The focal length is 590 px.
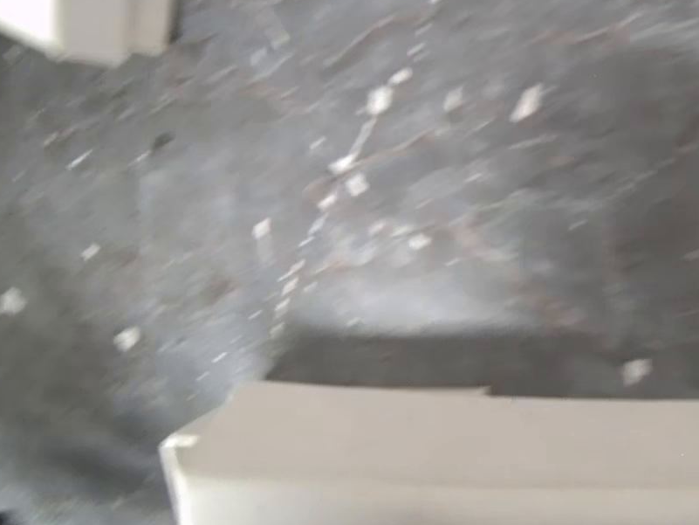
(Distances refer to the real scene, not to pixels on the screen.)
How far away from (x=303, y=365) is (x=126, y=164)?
0.075 m

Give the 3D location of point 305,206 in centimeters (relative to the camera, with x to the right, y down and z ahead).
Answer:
(-1.0, -1.3, 16.1)

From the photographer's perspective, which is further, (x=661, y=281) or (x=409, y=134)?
(x=409, y=134)

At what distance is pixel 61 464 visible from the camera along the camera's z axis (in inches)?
9.24

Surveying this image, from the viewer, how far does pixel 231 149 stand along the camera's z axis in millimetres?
170

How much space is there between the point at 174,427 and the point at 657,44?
17.3 cm

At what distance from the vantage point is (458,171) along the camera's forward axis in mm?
137

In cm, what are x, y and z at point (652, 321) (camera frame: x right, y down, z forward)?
(6.7, 1.2, 11.9)

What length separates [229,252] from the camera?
17.8 cm

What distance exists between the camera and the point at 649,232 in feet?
0.381

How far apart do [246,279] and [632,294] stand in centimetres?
10.5

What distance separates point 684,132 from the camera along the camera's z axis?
109 millimetres

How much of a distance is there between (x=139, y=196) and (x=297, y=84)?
0.206 feet

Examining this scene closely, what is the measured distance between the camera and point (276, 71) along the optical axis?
159 mm

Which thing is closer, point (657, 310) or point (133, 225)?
point (657, 310)

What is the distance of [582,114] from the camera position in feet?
0.393

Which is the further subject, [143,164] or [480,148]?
[143,164]
